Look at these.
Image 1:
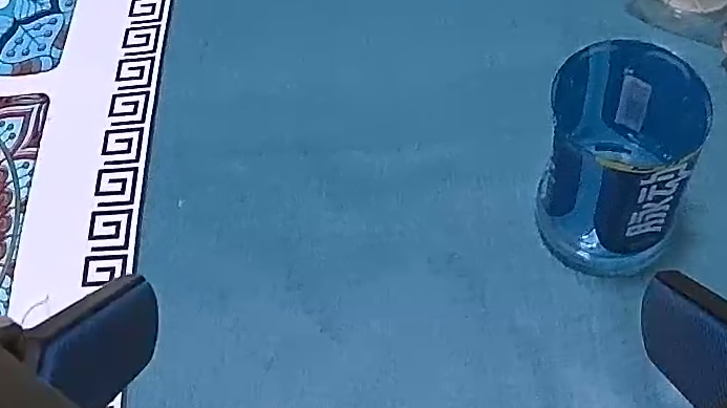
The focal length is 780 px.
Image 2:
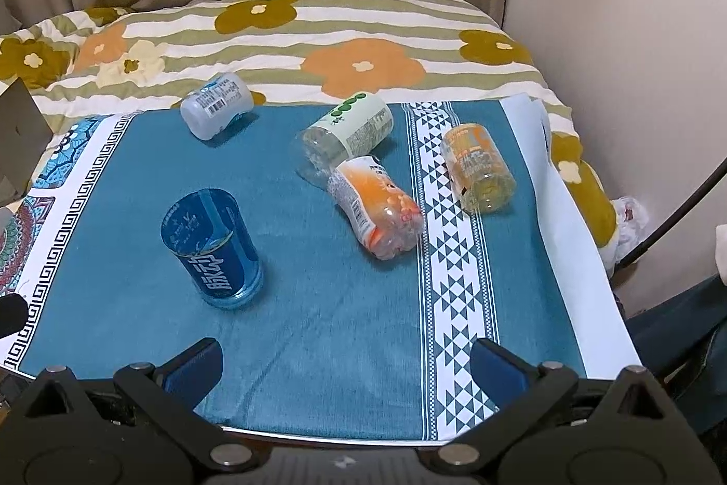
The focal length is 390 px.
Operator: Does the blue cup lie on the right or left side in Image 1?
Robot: right
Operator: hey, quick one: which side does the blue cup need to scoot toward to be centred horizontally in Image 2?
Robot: right
